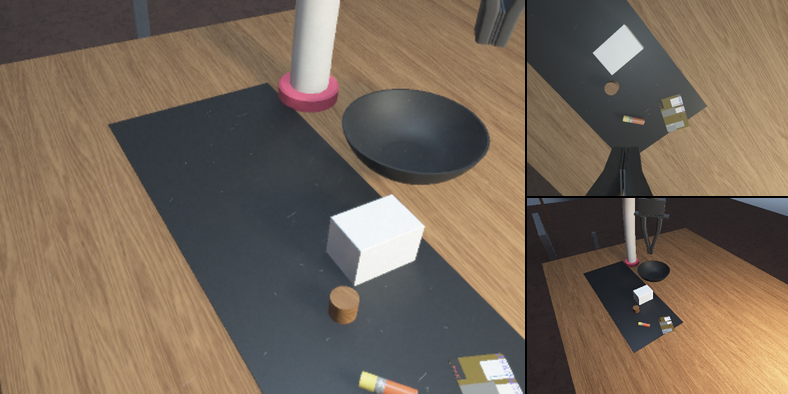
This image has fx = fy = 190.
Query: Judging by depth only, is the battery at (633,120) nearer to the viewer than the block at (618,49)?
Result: No
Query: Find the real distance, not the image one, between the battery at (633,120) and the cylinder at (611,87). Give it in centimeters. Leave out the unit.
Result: 9.3
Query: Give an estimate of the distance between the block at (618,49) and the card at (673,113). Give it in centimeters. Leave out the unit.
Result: 19.6
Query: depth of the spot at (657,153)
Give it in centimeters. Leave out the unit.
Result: 48.0
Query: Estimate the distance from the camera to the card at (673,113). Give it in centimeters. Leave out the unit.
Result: 44.5
